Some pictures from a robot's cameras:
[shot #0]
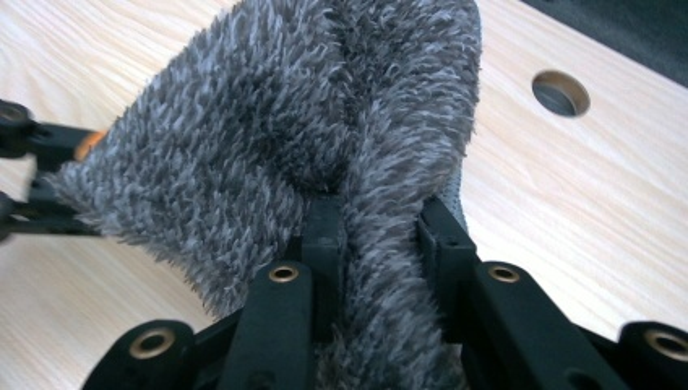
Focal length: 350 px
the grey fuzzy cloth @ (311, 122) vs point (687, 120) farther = point (687, 120)
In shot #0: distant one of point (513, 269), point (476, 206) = point (476, 206)
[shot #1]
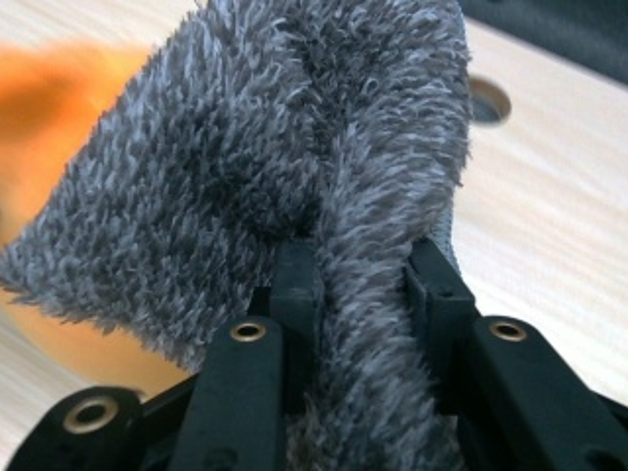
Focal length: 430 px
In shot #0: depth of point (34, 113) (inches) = 9
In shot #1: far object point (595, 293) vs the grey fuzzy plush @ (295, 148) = point (595, 293)
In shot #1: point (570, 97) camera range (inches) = 13
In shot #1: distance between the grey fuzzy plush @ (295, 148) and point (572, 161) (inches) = 11
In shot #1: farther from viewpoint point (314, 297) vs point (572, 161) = point (572, 161)
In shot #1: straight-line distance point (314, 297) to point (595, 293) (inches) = 9
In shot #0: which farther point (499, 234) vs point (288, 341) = point (499, 234)
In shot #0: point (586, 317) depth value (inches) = 8
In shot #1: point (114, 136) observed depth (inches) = 4
